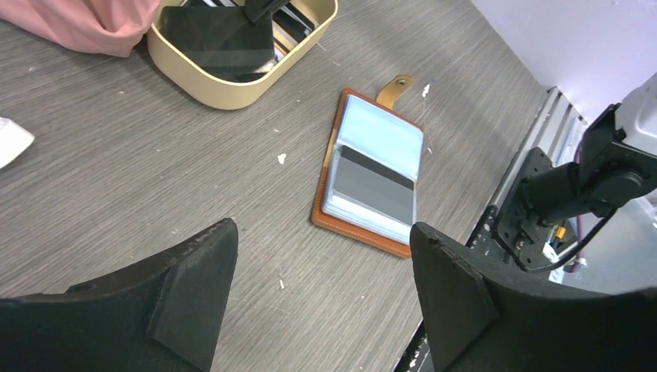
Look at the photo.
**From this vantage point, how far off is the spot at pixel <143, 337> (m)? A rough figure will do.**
Around 0.07 m.

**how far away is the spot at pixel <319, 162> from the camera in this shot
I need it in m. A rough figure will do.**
Looks like 0.31 m.

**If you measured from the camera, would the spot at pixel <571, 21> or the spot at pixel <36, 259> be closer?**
That would be the spot at pixel <36, 259>.

